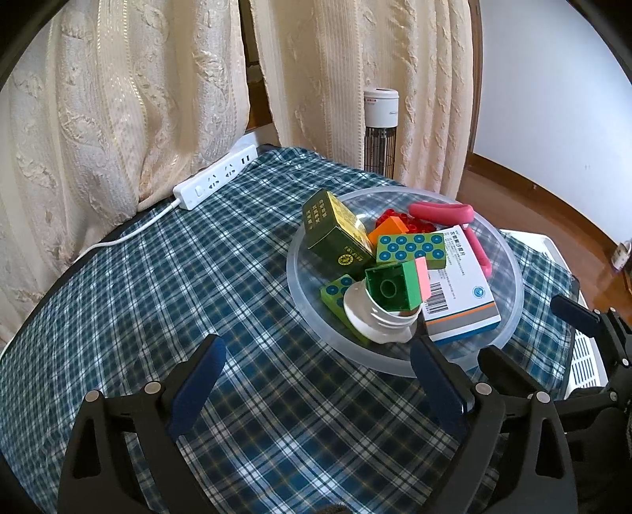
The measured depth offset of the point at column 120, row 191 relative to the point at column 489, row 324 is 6.0 in.
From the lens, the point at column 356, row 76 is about 15.2 in away.
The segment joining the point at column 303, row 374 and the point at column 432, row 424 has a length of 4.2 in.
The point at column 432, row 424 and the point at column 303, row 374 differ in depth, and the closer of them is the point at column 432, row 424.
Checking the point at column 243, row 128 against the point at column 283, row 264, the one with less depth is the point at column 283, row 264.
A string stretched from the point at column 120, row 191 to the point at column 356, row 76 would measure 19.8 in.
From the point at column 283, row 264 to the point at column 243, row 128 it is 11.8 in.
